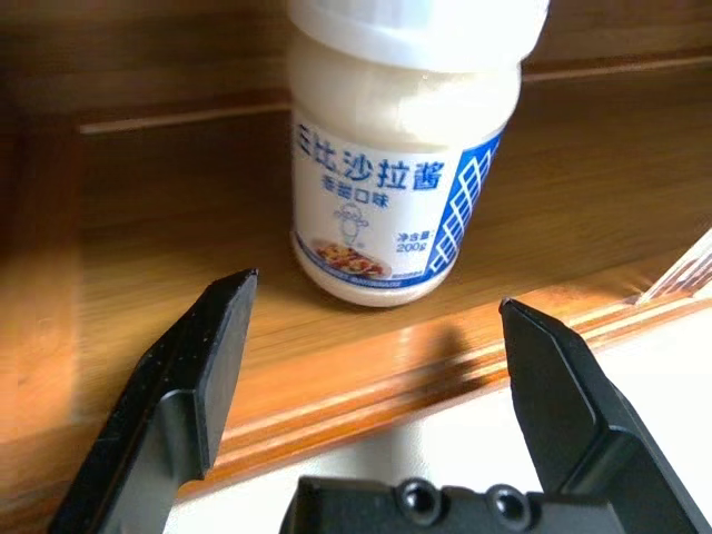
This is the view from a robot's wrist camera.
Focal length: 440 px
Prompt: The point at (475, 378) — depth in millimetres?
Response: 125 millimeters.

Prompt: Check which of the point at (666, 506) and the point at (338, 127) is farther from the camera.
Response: The point at (338, 127).

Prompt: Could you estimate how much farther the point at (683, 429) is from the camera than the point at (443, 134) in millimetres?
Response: 46 millimeters.

